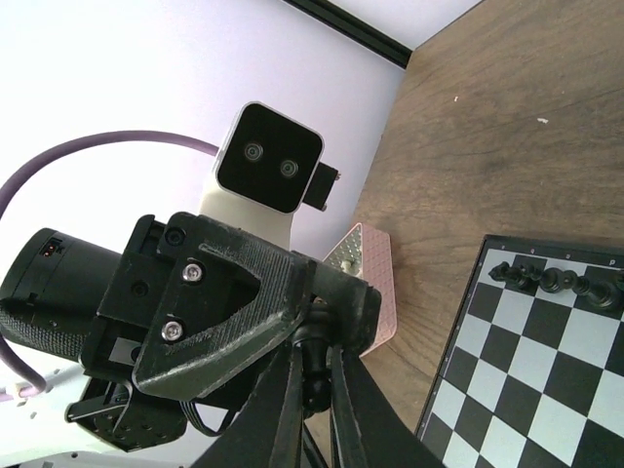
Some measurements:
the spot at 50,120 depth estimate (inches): 25.1
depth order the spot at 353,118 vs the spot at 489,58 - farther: spot at 353,118
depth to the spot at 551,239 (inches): 12.5
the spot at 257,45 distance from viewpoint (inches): 28.9
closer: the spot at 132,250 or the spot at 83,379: spot at 132,250
